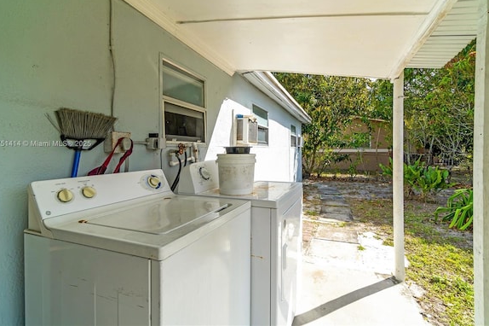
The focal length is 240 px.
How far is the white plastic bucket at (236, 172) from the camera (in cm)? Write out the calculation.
Endpoints: (236, 153), (236, 195)
Real span ≈ 29.2 cm
Apparent span = 195 − 153 = 42 px
Distance from the camera = focal length × real span / apparent span = 240 × 29.2 / 42 = 166.9 cm
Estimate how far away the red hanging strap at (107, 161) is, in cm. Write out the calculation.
Endpoints: (129, 137), (95, 175)
Real span ≈ 31.7 cm
Apparent span = √((129 − 95)² + (175 − 137)²) = 51 px
Distance from the camera = focal length × real span / apparent span = 240 × 31.7 / 51 = 149.2 cm
